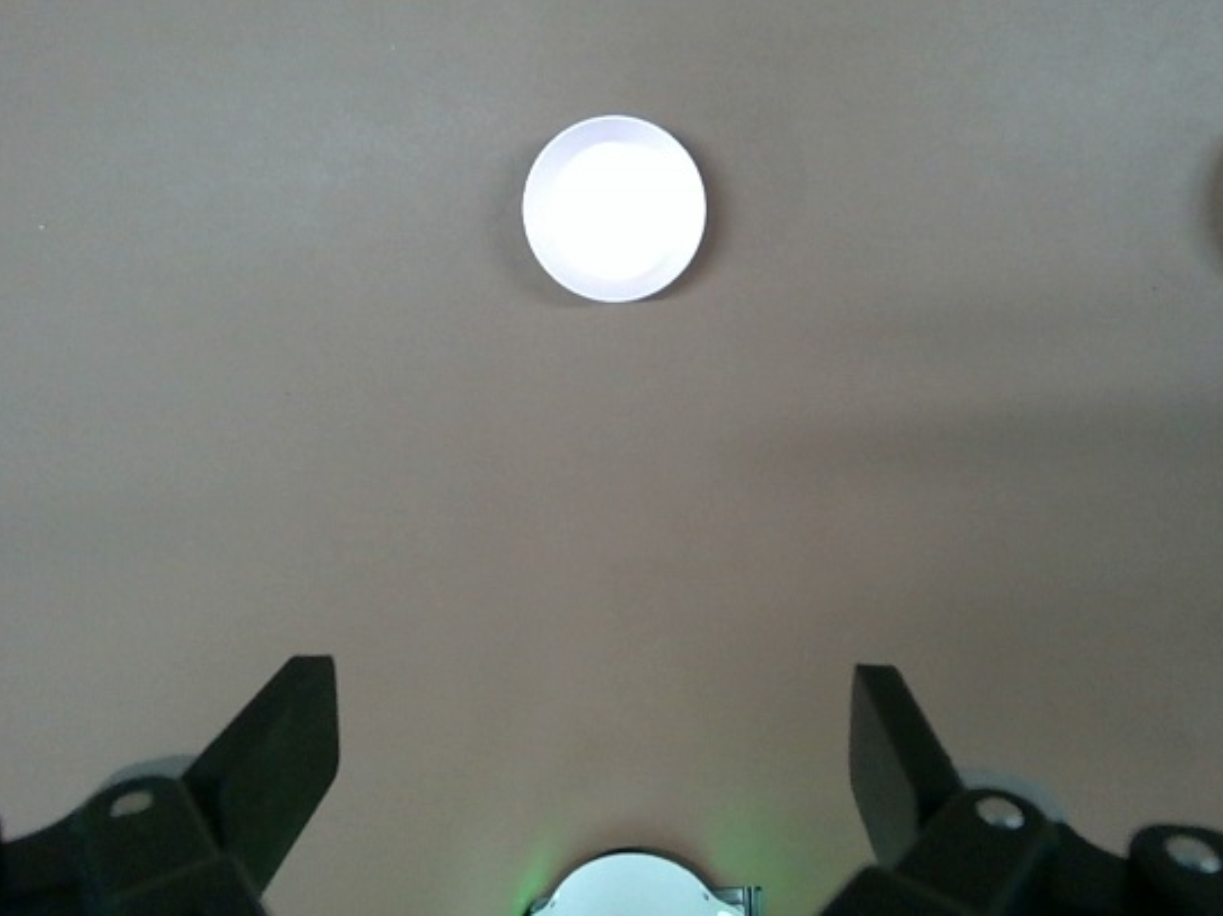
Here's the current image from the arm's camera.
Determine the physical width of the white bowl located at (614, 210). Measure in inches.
4.8 in.
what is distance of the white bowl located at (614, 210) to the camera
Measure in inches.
23.7 in.
